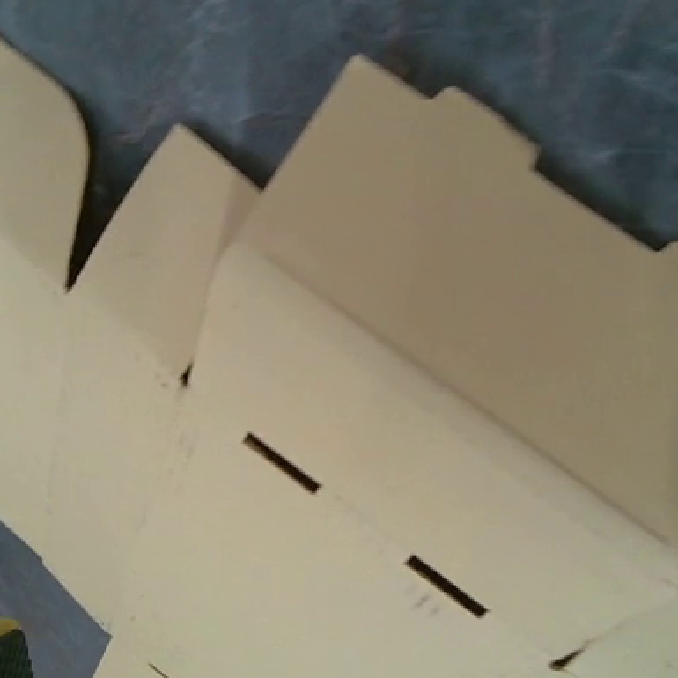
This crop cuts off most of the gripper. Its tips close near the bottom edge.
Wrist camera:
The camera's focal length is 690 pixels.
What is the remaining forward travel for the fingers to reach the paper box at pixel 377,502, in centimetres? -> 5.0 cm.
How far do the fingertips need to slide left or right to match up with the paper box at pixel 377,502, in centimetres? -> Right 0.2 cm.
